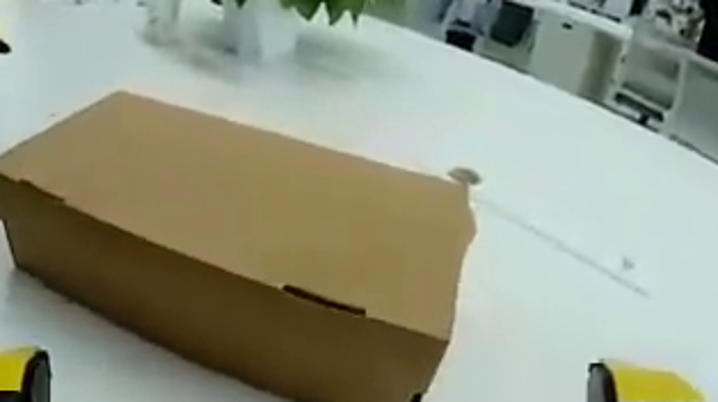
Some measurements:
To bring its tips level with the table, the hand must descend 145 mm.
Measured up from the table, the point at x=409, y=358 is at 73 mm.
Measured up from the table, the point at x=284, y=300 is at 85 mm.
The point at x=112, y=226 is 89 mm above the table.
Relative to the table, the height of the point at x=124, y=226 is 91 mm.
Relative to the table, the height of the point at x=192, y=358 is 0 mm.
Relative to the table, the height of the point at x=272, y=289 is 89 mm.
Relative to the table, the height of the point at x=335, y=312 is 89 mm.
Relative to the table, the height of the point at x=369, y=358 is 64 mm.
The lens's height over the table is 248 mm.
